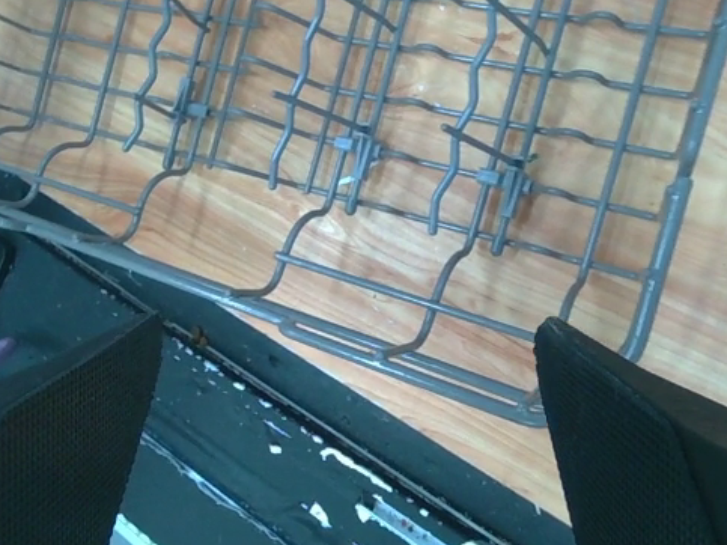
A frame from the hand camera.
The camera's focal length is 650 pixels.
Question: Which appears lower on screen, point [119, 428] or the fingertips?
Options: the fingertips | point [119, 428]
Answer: point [119, 428]

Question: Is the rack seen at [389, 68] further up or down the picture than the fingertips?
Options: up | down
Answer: up

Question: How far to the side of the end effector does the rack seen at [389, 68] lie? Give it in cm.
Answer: 1.5 cm to the right.

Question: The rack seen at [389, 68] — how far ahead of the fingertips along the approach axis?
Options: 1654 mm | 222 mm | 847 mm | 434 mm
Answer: 222 mm

